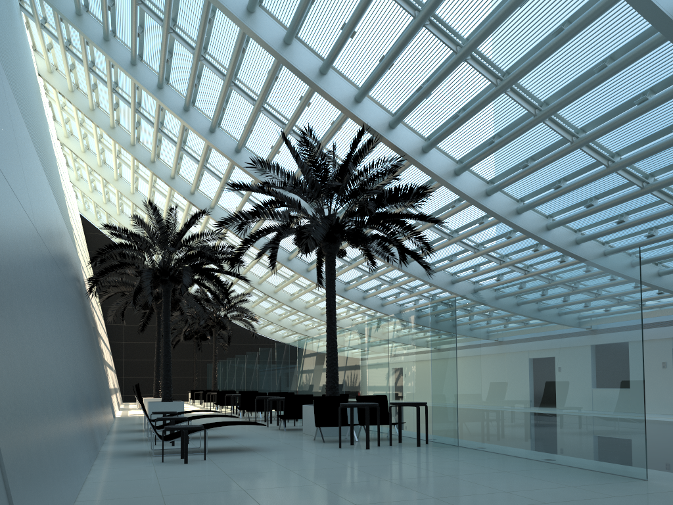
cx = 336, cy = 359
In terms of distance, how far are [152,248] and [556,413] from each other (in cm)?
1375

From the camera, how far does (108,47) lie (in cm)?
1692

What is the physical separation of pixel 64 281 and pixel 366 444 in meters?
6.38

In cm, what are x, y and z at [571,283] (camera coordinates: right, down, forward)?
(309, -99, 753)

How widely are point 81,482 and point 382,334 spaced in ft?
25.5

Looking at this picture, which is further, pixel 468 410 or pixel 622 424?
pixel 468 410

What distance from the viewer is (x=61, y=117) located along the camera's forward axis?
83.8 feet

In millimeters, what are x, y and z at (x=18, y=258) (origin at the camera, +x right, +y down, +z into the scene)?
(-3011, -951, 5430)

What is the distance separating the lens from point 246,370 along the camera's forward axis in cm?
2604

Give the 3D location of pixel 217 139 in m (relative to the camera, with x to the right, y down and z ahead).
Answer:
(-3.72, -6.84, 17.88)

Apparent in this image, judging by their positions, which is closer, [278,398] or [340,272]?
[278,398]

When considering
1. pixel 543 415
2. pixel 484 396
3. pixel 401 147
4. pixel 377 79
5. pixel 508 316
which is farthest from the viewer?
pixel 401 147

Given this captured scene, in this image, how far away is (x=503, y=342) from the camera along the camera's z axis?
29.2 ft

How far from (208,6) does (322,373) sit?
9.74 m

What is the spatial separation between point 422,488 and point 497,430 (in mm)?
3384

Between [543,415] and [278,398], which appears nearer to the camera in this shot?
[543,415]

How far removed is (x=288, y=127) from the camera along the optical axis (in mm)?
15270

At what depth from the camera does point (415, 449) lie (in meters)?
9.70

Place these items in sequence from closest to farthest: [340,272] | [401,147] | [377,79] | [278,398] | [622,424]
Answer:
1. [622,424]
2. [377,79]
3. [401,147]
4. [278,398]
5. [340,272]

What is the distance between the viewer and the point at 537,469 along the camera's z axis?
729 centimetres

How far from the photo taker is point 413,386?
1171 cm

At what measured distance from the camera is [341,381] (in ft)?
50.7

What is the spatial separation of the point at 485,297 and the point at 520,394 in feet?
5.87
